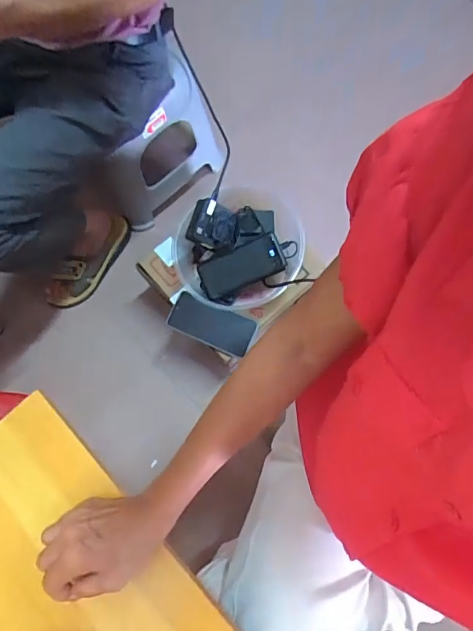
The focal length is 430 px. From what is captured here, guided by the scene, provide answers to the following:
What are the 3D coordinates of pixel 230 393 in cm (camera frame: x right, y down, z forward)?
(-0.6, 7.3, 40.1)

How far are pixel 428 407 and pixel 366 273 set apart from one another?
0.093 m

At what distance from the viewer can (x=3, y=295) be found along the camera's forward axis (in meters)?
0.974

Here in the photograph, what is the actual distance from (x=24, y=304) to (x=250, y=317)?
0.574 meters

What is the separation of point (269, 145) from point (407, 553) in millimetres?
1039

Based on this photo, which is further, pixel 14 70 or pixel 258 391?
pixel 14 70

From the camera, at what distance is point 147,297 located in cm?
94.9

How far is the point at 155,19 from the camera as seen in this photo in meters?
0.626

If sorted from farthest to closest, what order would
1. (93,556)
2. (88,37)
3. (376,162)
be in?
(88,37) → (93,556) → (376,162)

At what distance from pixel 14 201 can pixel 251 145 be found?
2.520ft

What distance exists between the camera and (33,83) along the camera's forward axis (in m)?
0.671

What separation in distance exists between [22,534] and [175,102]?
0.749 metres

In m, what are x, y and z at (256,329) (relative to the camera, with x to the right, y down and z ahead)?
(0.037, 0.027, 0.794)

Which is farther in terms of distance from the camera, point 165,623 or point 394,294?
point 165,623

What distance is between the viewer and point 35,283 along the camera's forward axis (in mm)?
992

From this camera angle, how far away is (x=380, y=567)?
0.382 metres

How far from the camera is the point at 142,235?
3.558 feet

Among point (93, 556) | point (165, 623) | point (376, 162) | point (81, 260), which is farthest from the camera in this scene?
point (81, 260)

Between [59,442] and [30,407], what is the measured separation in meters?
0.048

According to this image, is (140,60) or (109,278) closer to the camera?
(140,60)

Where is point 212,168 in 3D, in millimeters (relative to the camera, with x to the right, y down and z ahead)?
(-61, -376, 1088)

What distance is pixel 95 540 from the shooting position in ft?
1.237

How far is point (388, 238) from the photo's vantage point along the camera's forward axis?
0.850 feet
